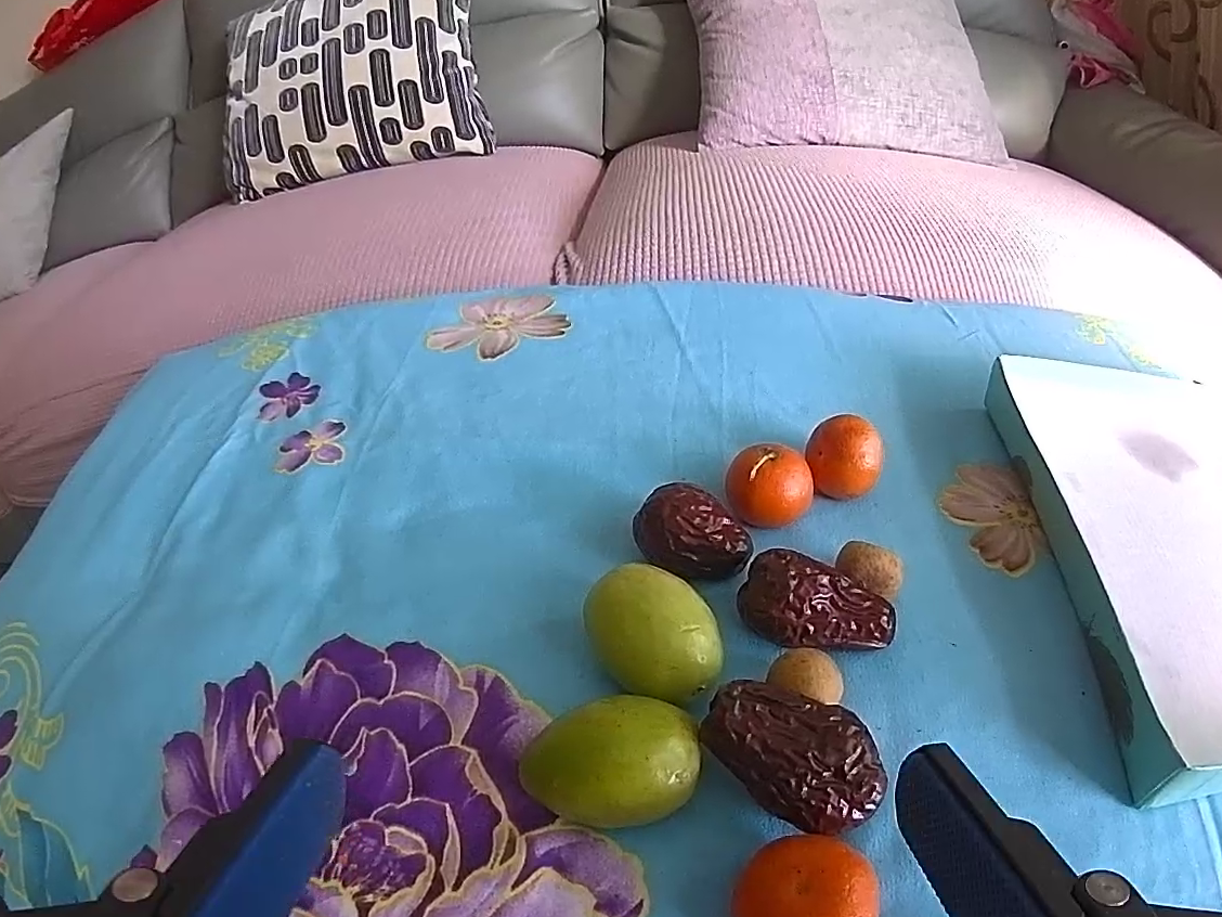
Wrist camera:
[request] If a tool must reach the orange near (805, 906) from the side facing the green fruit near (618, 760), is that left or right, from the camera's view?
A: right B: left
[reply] B
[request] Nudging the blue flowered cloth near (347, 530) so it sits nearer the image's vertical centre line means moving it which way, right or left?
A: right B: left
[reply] A
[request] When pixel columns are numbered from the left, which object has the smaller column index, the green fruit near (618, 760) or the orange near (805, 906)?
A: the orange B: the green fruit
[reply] B
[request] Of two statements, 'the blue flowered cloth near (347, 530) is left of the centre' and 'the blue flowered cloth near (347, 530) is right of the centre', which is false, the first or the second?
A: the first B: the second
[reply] B
